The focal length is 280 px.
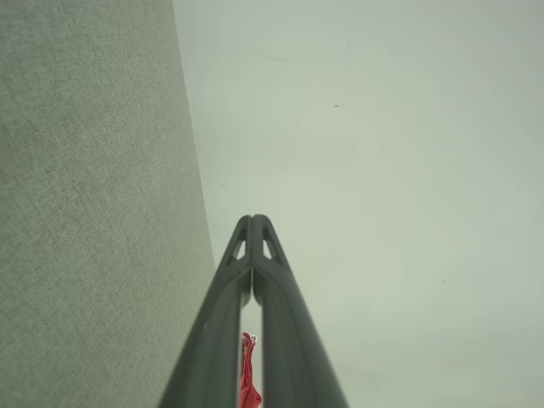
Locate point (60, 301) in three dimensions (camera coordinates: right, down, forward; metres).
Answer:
(-0.134, 0.062, 0.157)

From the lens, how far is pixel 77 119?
177 millimetres

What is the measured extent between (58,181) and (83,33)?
0.364 ft

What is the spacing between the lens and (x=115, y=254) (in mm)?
218

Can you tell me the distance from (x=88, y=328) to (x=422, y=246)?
595 millimetres

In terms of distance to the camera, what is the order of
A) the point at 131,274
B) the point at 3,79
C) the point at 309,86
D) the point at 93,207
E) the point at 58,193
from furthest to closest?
the point at 309,86 > the point at 131,274 > the point at 93,207 > the point at 58,193 > the point at 3,79

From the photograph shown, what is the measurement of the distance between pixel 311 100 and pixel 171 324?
0.403 meters

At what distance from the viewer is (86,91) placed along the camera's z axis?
18.7 centimetres

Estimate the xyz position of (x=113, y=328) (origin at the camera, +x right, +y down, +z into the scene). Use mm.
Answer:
(-133, 105, 212)

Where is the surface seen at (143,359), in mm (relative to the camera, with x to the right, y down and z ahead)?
(-131, 160, 260)

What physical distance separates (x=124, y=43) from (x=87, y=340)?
10.15 inches

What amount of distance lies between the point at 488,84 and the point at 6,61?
0.592m

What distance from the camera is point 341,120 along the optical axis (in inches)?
18.81

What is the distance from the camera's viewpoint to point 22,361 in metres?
0.130

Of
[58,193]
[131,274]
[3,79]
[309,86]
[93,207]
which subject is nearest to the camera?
[3,79]

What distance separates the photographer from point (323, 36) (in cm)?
43.2

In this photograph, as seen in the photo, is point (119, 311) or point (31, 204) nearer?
point (31, 204)

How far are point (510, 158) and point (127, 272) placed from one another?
622 millimetres

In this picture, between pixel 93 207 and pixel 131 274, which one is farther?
pixel 131 274

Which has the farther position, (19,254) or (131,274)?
(131,274)

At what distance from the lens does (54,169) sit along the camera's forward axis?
0.510ft

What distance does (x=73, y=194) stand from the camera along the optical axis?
17.2 centimetres

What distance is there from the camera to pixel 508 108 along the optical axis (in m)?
0.464
